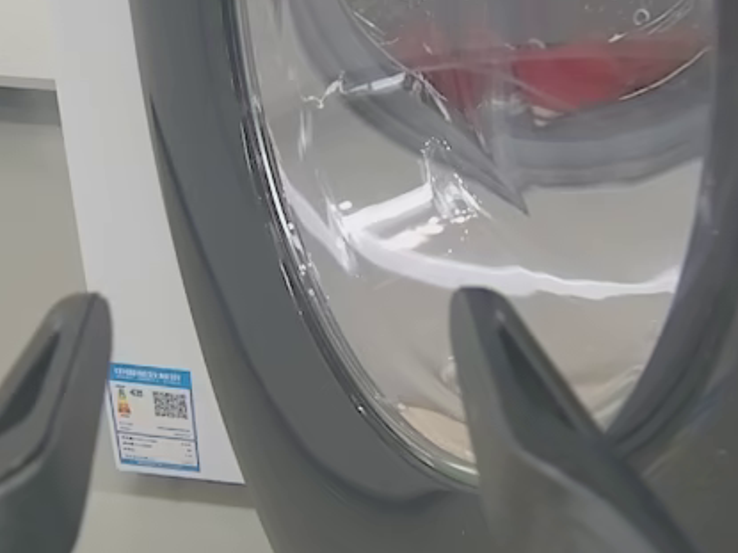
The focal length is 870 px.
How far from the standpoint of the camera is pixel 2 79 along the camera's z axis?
3.713 feet

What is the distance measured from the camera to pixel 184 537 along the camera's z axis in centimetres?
63.4

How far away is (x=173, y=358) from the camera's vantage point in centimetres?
57.2

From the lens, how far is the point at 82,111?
0.47 meters

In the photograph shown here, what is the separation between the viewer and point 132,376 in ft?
1.91

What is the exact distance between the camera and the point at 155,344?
0.57 metres
